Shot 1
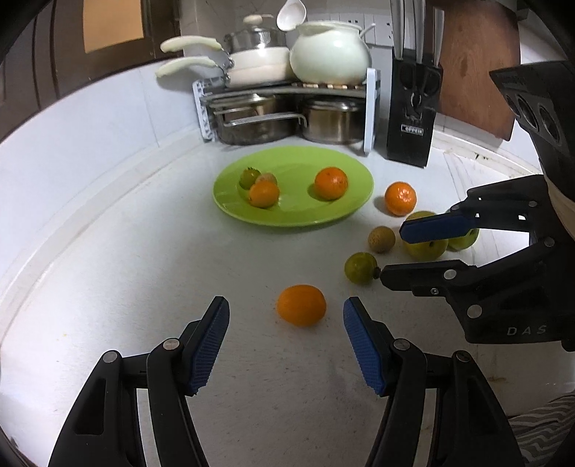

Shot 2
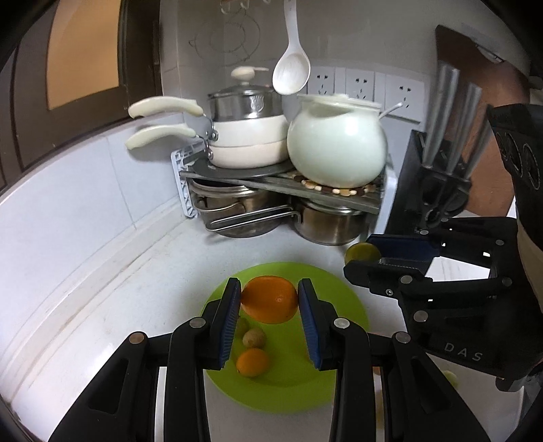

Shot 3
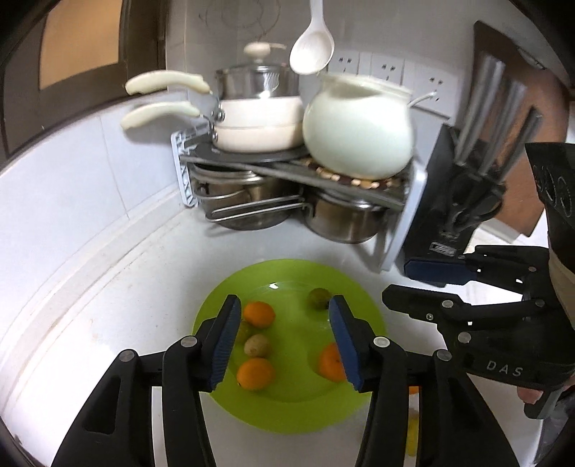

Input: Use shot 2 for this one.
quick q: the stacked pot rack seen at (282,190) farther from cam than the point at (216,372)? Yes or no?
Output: Yes
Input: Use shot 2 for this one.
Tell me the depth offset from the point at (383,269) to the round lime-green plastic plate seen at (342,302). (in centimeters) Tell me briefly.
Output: About 15.9 centimetres further away.
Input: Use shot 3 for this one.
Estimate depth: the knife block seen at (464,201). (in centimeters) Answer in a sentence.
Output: It's about 19.7 centimetres away.
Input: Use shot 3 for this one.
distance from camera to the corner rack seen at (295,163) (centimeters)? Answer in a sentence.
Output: Its depth is about 29.8 centimetres.
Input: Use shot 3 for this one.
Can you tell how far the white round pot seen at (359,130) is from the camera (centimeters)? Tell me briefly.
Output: Roughly 20.7 centimetres.
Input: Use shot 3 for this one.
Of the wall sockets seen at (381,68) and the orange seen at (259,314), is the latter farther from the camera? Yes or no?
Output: No
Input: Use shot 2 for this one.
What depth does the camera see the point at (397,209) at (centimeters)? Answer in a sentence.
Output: I'd say 29.9 centimetres.
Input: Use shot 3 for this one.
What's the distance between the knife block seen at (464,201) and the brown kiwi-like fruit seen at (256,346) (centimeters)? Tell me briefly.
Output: About 28.8 centimetres, straight-line.
